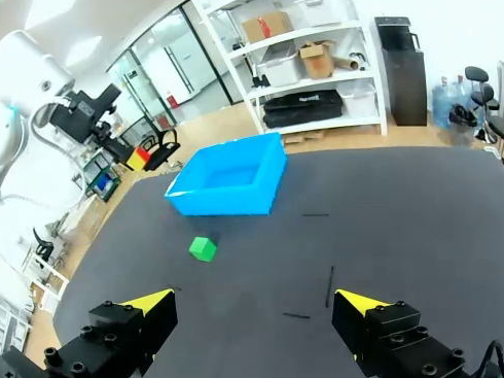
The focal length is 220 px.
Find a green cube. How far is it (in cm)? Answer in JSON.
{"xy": [202, 248], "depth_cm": 35.4}
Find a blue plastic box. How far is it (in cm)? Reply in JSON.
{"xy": [230, 178], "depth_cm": 50.7}
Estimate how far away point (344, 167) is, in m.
0.39
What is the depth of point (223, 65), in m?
2.86
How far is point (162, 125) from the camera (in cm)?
381.8
